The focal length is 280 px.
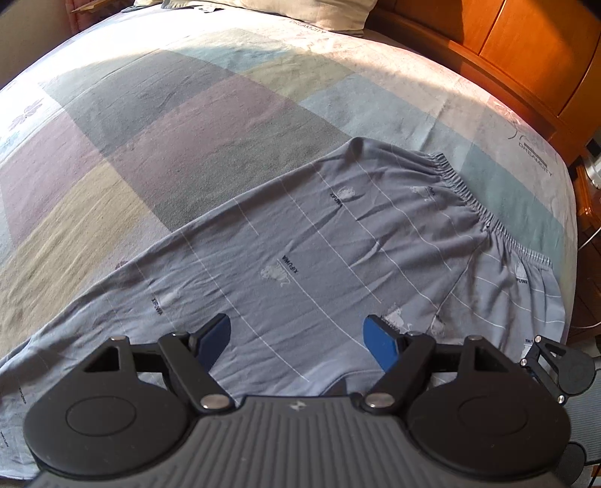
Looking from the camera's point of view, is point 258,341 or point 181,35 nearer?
point 258,341

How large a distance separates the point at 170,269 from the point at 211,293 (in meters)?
0.046

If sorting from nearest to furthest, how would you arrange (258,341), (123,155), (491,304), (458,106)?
1. (258,341)
2. (491,304)
3. (123,155)
4. (458,106)

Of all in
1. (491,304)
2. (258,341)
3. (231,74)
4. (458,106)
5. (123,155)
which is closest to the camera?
(258,341)

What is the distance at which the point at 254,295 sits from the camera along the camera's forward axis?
23.2 centimetres

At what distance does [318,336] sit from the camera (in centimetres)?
22.3

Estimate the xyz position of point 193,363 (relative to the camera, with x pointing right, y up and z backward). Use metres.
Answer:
(-0.033, -0.035, -0.081)

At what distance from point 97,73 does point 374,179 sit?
59.8cm

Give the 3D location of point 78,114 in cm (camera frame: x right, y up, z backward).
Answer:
(-36.8, 23.5, -31.9)

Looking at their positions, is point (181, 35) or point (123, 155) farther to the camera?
point (181, 35)

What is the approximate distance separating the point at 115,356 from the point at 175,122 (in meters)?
0.326

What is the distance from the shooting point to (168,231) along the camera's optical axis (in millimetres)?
248

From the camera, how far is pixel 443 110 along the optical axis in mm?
406

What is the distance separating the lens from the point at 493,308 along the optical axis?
0.249 m

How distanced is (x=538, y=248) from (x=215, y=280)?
431 millimetres

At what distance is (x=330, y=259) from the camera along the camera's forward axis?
0.252 metres

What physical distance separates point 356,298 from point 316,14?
0.649 metres

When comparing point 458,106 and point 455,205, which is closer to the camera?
point 455,205

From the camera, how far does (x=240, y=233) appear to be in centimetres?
25.4

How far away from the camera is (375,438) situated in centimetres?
5.0

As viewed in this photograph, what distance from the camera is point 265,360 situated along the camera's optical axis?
0.211m

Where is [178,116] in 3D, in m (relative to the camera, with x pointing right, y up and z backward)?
(-0.158, 0.184, -0.319)

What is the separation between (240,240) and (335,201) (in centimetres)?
10.3
